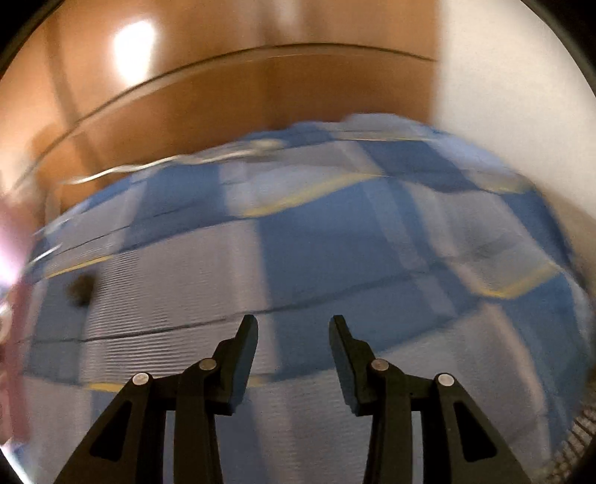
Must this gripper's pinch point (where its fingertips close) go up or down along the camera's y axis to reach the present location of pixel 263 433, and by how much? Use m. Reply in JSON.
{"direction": "down", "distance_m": 0.063}

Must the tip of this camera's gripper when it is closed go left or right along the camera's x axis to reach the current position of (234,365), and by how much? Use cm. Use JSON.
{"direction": "left", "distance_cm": 2.3}

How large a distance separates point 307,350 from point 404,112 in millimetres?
525

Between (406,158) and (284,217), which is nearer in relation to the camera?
(284,217)

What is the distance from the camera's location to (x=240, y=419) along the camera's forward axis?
0.359 ft

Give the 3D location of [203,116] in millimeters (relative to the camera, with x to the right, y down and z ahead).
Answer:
(-157, -253, 323)

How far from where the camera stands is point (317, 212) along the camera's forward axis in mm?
212

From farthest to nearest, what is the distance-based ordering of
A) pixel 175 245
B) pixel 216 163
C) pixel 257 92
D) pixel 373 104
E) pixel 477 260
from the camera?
1. pixel 373 104
2. pixel 257 92
3. pixel 216 163
4. pixel 175 245
5. pixel 477 260

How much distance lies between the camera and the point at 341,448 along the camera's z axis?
3.70 inches

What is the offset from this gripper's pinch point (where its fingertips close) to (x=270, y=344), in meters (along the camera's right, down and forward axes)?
(-0.016, 0.018, 0.012)

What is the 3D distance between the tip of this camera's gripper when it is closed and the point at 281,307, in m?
0.03

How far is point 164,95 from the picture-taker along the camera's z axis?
0.881ft

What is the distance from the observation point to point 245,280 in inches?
6.92

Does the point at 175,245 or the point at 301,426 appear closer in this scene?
the point at 301,426

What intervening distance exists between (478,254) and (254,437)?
234 millimetres

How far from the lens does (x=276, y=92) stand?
1.068ft

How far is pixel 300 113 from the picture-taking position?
36.6cm

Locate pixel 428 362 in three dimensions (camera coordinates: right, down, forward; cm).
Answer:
(8.8, 6.7, 12.0)

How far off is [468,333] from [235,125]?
1.451 ft

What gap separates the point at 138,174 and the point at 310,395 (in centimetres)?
40.6

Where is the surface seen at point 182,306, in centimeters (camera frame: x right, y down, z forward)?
(-8.9, 3.7, 16.5)

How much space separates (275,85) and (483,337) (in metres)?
0.45

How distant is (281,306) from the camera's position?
0.16 metres

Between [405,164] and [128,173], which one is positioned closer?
[405,164]

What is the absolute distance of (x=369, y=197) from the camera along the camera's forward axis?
0.20m

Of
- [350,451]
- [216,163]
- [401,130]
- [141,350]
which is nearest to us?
[350,451]

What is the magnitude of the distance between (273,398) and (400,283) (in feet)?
0.40
